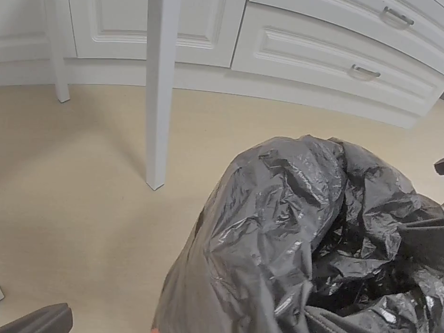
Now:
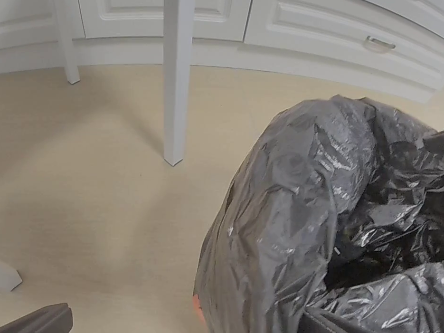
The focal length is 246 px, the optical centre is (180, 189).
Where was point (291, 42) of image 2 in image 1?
[277, 70]
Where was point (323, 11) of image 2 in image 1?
[309, 40]
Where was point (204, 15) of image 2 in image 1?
[193, 42]
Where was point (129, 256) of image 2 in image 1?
[108, 277]
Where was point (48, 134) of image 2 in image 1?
[35, 152]
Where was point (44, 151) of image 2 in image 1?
[30, 169]
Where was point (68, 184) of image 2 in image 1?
[52, 203]
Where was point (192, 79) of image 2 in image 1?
[178, 102]
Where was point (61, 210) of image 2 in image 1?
[44, 229]
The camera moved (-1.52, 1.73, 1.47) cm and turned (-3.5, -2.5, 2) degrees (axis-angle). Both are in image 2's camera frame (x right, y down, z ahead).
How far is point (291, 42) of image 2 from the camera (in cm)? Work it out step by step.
Same point in image 1: (277, 70)
Lens distortion: too large to triangulate
Depth ~ 55.5 cm
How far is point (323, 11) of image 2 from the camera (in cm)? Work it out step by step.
Same point in image 1: (309, 40)
Lens distortion: too large to triangulate
Depth ~ 46.9 cm
